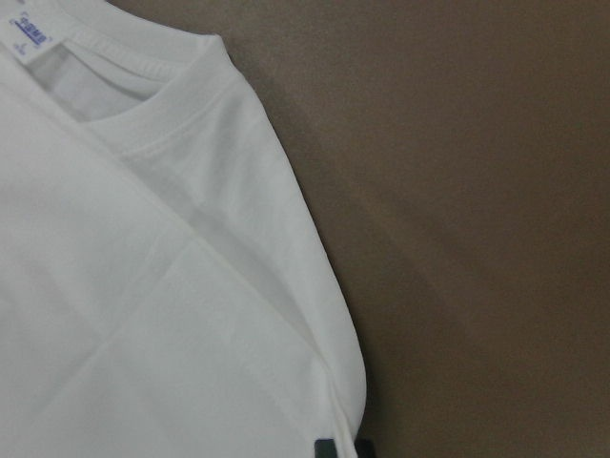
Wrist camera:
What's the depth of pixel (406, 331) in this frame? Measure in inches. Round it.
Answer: 7
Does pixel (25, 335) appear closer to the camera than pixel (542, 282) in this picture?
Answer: no
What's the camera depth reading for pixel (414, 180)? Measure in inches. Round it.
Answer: 8
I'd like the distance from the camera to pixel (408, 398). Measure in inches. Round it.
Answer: 7
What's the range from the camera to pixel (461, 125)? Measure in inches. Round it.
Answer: 8
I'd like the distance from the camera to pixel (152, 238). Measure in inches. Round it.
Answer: 8
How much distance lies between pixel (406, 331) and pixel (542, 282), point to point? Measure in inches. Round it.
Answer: 2
